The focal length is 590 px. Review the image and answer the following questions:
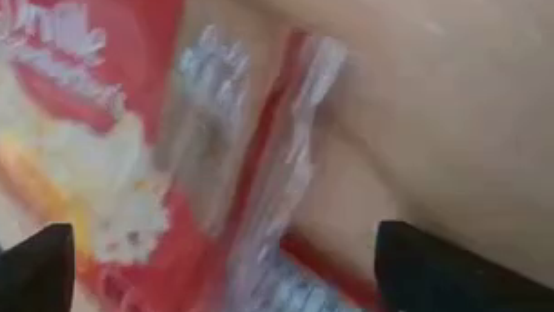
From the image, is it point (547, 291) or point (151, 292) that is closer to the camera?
point (547, 291)

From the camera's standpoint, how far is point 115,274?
0.527ft

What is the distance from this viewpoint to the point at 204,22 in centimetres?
11.2

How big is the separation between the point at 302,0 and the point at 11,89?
11.0 cm

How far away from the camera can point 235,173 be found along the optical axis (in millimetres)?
117

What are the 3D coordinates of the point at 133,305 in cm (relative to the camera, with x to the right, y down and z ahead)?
(-4.0, 4.2, 16.0)

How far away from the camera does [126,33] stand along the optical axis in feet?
0.42

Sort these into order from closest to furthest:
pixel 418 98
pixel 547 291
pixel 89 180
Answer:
pixel 547 291
pixel 418 98
pixel 89 180

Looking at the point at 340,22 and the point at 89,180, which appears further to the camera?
the point at 89,180

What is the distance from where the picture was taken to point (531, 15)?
88mm

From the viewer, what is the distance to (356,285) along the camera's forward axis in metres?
0.12

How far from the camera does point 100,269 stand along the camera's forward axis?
0.17 m

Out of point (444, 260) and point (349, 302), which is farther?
point (349, 302)

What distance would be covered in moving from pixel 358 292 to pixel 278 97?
43 mm

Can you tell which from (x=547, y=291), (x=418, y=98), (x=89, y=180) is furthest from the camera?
(x=89, y=180)

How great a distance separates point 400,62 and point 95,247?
0.340 ft

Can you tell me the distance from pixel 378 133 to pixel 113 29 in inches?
2.49

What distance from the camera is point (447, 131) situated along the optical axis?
0.337ft

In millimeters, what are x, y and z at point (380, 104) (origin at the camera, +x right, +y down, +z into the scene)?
(18, -9, 109)

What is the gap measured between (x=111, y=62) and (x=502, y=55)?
0.271ft

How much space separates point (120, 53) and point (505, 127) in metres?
0.08

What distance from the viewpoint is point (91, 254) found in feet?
0.55

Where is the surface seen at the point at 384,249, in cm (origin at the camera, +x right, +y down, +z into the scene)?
(1.8, 1.6, 10.9)
